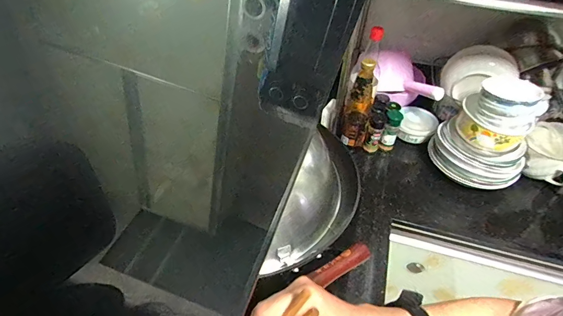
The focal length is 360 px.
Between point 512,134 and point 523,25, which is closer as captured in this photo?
point 512,134

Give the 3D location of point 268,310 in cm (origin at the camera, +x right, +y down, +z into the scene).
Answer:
(-1.1, 12.6, 29.4)

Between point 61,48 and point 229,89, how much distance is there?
21.07 inches

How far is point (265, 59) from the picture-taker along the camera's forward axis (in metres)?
0.883

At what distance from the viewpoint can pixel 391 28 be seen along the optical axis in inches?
51.46

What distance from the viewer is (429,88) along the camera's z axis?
921 mm

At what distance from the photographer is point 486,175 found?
79.6cm

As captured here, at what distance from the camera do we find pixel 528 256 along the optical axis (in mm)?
729

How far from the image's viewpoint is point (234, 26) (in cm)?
88.6

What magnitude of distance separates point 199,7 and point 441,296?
969mm

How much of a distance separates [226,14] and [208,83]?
0.772 feet

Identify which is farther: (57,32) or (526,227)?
(57,32)

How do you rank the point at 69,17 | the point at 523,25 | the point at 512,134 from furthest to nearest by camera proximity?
1. the point at 69,17
2. the point at 523,25
3. the point at 512,134

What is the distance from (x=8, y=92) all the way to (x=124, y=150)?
38.7cm

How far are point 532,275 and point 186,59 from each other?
3.326ft

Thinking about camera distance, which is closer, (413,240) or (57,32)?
(413,240)

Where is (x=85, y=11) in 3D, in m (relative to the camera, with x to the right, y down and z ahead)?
(-0.552, -0.414, 1.002)

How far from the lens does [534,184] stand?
0.873m

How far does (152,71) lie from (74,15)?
9.87 inches

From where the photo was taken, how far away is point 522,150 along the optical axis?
2.699 ft

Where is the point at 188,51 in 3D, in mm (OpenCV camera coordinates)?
(-261, -301, 1003)

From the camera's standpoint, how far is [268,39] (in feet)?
2.742

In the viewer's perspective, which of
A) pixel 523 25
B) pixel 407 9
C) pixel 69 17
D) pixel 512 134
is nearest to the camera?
pixel 512 134
